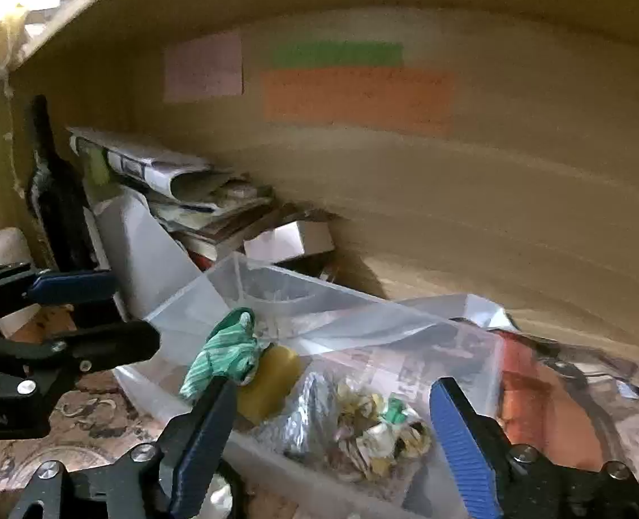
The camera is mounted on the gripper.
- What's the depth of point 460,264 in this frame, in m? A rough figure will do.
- 0.34 m
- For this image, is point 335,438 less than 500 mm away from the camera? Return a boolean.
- true
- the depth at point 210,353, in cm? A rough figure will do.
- 24 cm
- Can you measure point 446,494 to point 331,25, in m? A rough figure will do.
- 0.42 m
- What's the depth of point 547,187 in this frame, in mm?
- 263 mm
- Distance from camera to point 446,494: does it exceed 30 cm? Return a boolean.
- false
